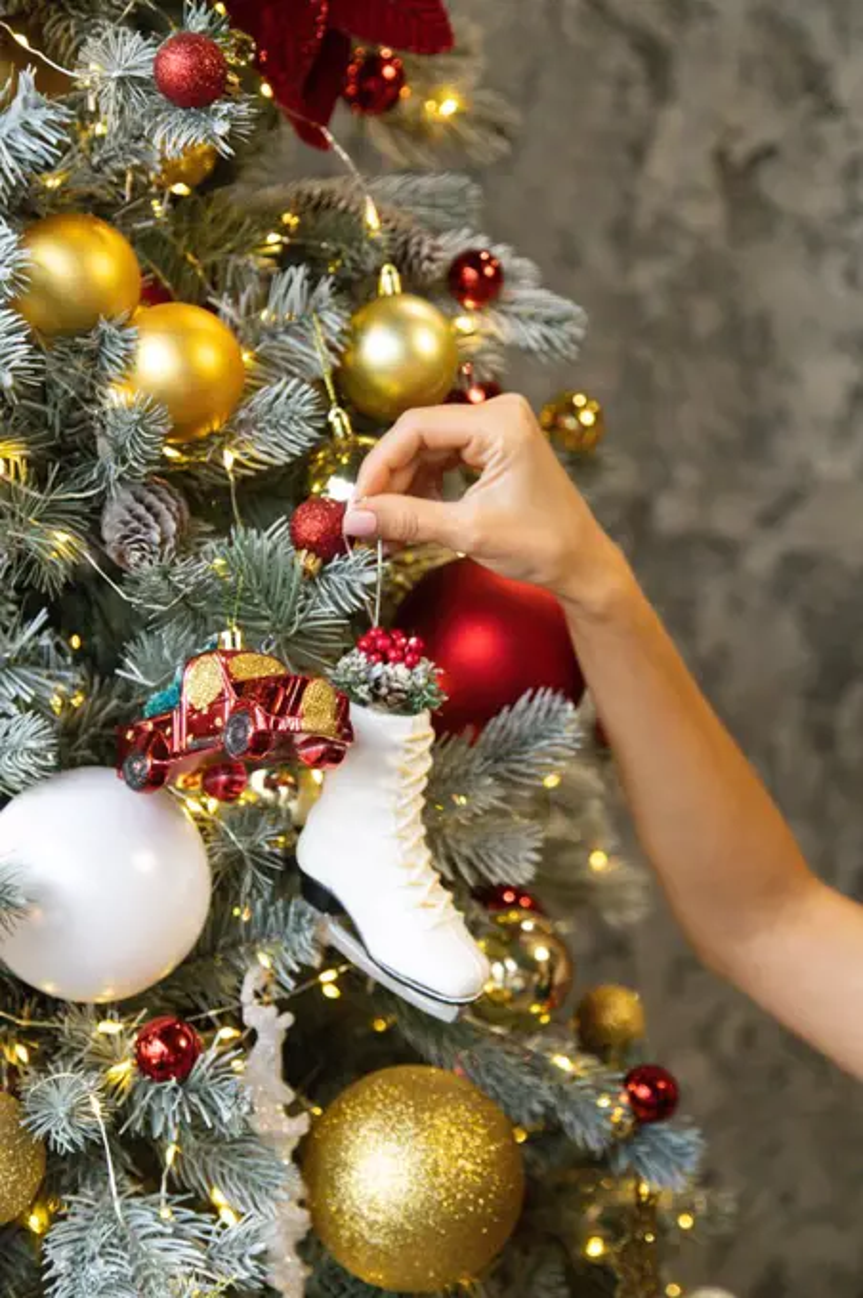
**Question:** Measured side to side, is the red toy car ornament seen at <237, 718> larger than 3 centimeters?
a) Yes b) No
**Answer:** a

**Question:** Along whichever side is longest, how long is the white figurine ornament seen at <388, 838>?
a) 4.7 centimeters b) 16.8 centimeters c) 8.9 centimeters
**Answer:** b

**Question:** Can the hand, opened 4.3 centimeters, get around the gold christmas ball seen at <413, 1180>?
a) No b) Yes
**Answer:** a

